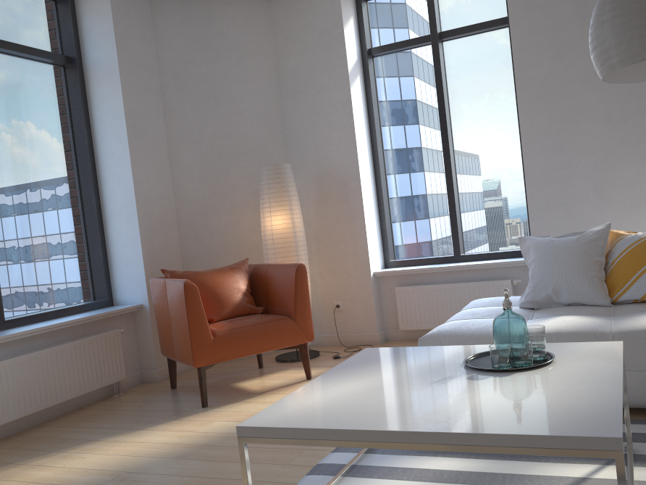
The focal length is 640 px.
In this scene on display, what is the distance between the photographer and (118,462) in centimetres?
312

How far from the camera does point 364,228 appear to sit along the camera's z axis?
17.4ft

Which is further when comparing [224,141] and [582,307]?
[224,141]

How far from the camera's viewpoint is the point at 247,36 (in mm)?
5451

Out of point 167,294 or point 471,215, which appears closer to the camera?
point 167,294

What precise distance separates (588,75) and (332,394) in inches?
133

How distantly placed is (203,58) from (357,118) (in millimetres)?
1357

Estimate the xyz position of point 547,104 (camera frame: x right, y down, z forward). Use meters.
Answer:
(1.62, -0.99, 4.62)

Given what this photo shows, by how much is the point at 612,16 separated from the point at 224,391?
3.20 m

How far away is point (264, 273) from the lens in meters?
4.65

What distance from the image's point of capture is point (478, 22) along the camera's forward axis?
17.2 feet

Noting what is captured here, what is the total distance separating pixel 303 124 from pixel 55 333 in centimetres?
256

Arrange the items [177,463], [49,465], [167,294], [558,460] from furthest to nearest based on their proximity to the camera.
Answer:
[167,294] → [49,465] → [177,463] → [558,460]

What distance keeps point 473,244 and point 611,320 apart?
2.38 metres

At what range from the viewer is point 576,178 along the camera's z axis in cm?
457

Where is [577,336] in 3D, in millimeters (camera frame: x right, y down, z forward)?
(1172, 433, 2920)

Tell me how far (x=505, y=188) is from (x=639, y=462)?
316 cm

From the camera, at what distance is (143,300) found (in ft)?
15.9

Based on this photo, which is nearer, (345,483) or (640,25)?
(640,25)

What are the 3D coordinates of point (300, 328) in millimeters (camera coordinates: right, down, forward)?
(-147, 577, 4295)

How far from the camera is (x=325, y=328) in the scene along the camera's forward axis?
5509 millimetres

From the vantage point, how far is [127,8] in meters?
4.94

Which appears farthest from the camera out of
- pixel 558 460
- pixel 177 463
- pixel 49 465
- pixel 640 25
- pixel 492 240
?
pixel 492 240
